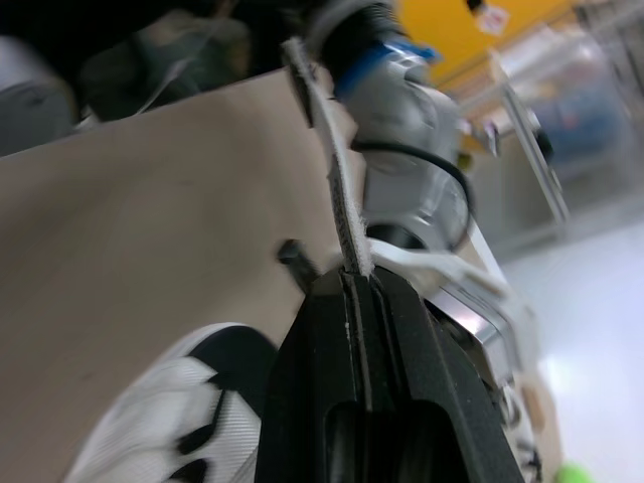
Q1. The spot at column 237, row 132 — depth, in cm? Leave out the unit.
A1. 26.2

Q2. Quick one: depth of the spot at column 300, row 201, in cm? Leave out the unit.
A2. 29.4

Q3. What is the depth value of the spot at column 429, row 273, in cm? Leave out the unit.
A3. 18.2

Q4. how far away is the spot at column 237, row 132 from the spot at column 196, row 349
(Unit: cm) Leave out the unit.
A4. 15.3

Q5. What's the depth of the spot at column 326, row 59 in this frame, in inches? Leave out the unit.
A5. 10.0

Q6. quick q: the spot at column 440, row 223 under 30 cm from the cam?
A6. Yes

